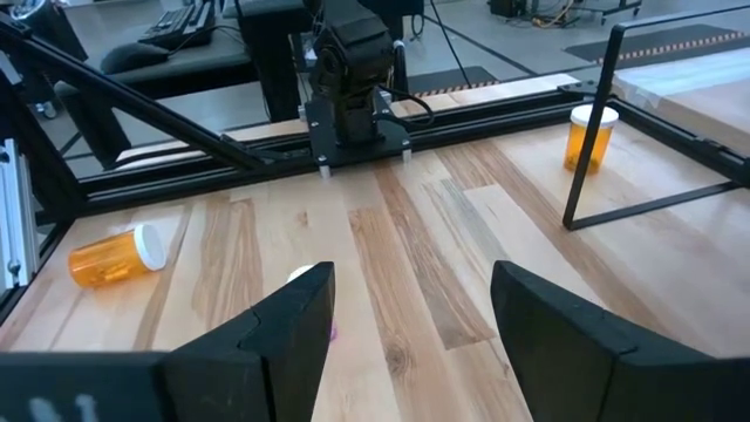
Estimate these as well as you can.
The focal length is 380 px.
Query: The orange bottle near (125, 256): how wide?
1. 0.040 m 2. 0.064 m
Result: 1
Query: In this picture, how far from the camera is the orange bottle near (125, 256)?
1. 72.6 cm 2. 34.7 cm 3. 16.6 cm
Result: 2
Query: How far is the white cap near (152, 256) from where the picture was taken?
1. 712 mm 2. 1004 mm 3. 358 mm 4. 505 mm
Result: 3
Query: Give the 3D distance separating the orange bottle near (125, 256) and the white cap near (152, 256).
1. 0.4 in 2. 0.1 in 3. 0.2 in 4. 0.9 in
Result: 4
